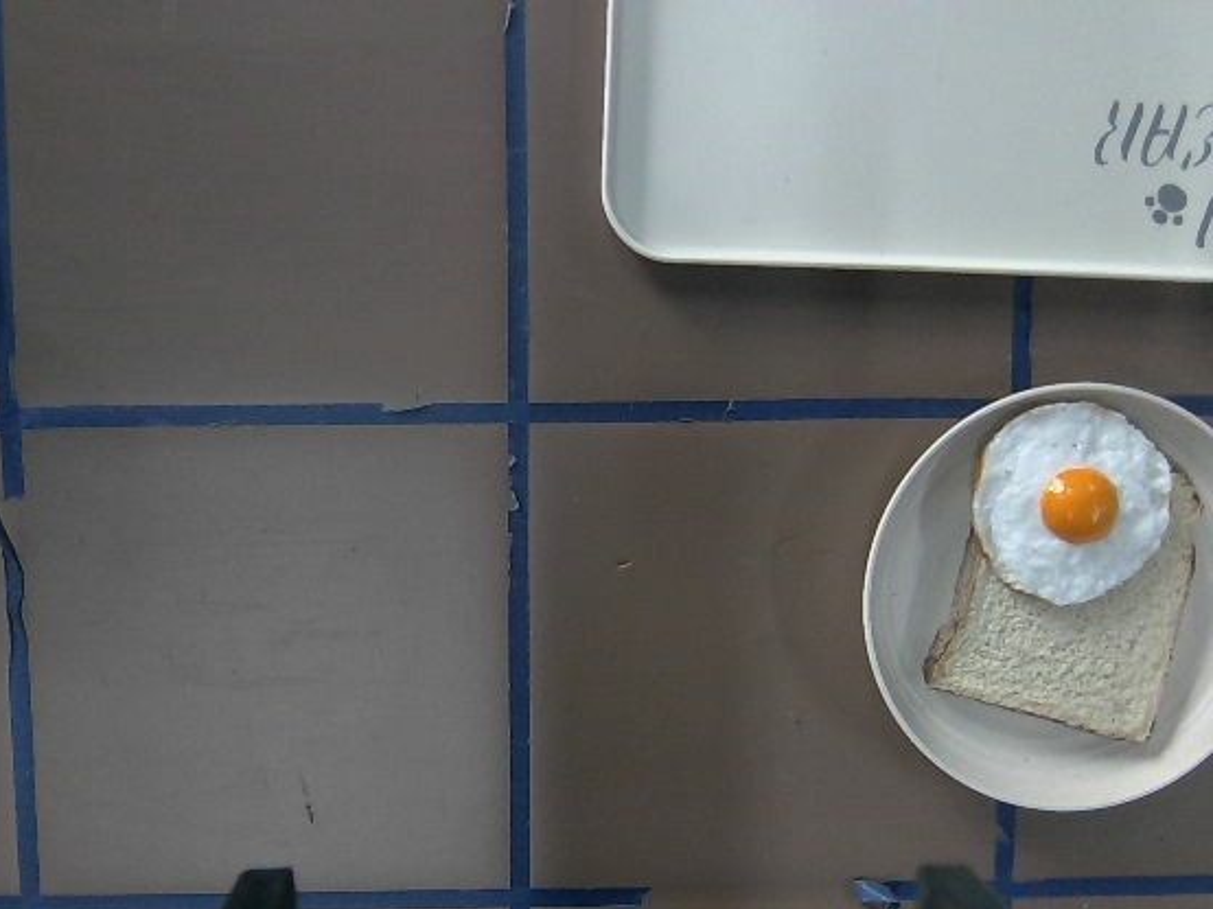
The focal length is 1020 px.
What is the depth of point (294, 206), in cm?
47.2
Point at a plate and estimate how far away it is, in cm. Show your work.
Pixel: (1017, 756)
Opposite edges: (1037, 388), (1037, 807)
Size in the image = 807 - 388 = 419 px
True size ≈ 19.4 cm
Distance from the camera = focal length * true size / size in the image = 1020 * 19.4 / 419 = 47.2 cm
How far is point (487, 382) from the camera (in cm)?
47.9
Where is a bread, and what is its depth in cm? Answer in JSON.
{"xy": [1084, 666], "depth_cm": 47.4}
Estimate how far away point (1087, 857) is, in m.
0.502
